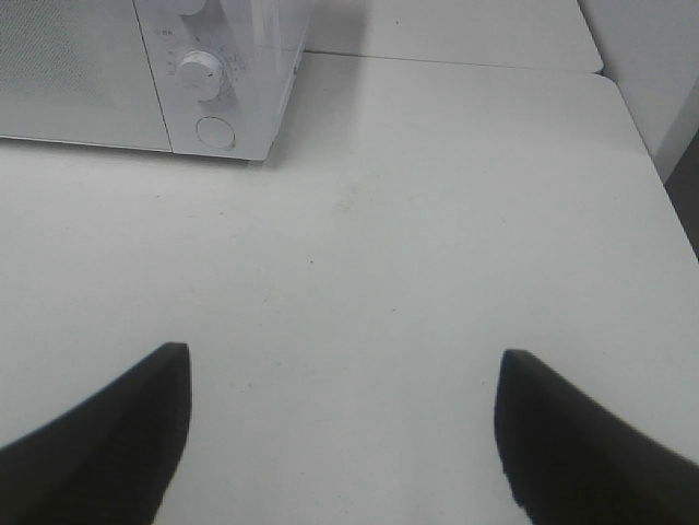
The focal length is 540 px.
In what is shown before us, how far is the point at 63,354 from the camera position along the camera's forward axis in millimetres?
391

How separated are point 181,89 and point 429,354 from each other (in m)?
0.306

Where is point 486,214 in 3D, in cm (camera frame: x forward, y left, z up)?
(50.1, -12.5, 2.5)

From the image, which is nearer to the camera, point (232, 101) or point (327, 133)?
point (232, 101)

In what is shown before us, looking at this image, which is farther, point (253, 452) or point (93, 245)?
point (93, 245)

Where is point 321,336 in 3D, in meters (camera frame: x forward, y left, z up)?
(0.405, 0.021, -0.070)

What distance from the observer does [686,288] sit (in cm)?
45.0

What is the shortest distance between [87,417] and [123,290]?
377 millimetres

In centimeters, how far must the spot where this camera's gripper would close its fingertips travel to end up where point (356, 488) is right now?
24.1

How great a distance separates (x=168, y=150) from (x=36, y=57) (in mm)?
129

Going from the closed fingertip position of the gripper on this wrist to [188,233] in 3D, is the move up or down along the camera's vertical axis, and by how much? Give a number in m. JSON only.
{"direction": "up", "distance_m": 0.039}

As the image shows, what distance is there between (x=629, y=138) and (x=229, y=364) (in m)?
0.475

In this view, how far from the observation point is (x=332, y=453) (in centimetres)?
34.5

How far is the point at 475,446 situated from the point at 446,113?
0.379 metres

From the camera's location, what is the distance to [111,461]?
0.241 feet

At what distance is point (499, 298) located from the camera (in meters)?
0.435

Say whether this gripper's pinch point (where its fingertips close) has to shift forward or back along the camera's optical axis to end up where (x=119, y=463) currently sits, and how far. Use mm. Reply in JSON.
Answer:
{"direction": "back", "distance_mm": 44}

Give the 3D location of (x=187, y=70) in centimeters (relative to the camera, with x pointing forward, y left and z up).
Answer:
(44.5, 13.2, 13.9)

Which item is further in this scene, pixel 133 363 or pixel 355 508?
pixel 133 363

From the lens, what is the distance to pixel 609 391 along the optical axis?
1.255ft

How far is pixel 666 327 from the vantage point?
0.422 m

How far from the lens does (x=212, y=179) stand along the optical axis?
526 millimetres

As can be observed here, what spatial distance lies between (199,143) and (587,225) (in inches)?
14.40

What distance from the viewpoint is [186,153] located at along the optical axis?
529 millimetres

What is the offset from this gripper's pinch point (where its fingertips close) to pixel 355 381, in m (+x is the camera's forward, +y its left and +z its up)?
(0.260, -0.003, -0.065)

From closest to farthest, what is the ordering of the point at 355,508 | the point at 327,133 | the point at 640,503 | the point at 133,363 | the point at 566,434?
the point at 640,503 < the point at 566,434 < the point at 355,508 < the point at 133,363 < the point at 327,133

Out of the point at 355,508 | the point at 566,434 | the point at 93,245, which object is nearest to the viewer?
the point at 566,434
